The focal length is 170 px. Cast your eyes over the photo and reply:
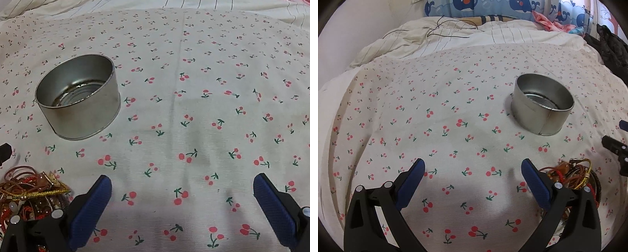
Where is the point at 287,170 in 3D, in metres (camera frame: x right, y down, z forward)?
(0.129, 0.045, 0.132)

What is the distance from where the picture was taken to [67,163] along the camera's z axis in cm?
16.5

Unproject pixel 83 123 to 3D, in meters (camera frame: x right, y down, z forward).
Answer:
(-0.074, -0.003, 0.169)

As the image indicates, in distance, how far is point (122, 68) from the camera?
0.257 m

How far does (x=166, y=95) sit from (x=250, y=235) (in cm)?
17.0

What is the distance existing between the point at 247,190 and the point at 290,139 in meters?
0.083

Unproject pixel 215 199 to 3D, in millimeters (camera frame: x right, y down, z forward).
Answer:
(48, 61, 129)

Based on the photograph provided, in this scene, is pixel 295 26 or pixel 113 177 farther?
pixel 295 26

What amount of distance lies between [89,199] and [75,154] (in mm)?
99

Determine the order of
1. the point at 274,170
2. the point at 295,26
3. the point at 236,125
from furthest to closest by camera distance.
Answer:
the point at 295,26, the point at 236,125, the point at 274,170

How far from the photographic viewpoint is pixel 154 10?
0.415 meters

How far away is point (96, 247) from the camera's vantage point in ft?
0.349

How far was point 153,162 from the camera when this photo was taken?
158 millimetres

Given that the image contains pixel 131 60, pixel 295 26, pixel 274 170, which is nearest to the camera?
pixel 274 170

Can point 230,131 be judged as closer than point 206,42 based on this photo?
Yes

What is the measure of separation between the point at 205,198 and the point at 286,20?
0.616 meters

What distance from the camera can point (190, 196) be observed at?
133mm

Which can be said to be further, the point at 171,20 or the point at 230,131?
the point at 171,20

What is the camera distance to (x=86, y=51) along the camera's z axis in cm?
29.8

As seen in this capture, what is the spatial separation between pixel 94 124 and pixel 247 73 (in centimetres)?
20.8

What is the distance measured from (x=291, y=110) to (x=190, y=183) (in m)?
0.158

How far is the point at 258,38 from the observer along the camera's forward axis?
28.7 cm

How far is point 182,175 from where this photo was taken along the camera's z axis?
0.147m
